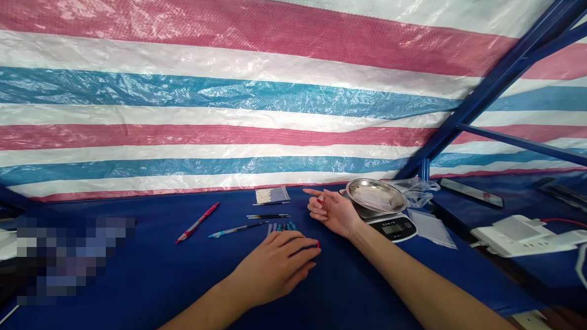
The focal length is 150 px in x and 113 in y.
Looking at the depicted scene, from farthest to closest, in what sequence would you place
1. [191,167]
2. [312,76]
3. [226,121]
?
1. [191,167]
2. [226,121]
3. [312,76]

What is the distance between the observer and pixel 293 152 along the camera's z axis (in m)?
0.479

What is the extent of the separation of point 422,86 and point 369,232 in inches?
16.91

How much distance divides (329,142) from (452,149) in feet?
1.547

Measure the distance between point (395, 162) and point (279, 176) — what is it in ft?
1.235

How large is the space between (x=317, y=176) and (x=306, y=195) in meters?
0.094

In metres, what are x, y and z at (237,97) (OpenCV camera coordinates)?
(-0.125, -0.198, 0.331)

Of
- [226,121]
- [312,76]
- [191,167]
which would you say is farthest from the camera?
[191,167]

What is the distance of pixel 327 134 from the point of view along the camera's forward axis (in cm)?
41.1

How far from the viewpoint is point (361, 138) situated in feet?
1.500

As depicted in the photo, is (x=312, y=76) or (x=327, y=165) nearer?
(x=312, y=76)

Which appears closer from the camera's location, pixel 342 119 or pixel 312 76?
pixel 312 76

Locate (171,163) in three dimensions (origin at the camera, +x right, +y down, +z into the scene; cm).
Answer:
(-35.8, -0.6, 43.3)

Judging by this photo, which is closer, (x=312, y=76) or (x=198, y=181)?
(x=312, y=76)

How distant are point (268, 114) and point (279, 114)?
0.027 m

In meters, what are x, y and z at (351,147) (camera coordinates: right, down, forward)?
(0.176, -0.070, 0.482)

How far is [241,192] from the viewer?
49.1 cm

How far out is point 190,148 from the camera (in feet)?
1.345

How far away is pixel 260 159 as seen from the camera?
475 mm

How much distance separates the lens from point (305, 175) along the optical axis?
53.3 cm

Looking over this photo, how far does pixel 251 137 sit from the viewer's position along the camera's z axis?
0.416m

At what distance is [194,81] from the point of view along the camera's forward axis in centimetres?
29.6

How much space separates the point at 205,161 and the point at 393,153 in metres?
0.565
